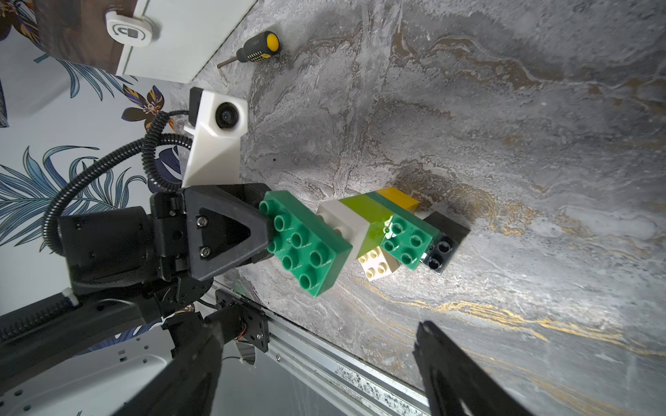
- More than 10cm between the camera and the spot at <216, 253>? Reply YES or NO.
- YES
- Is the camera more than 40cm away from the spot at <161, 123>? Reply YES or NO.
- NO
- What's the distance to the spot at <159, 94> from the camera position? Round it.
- Approximately 65cm.
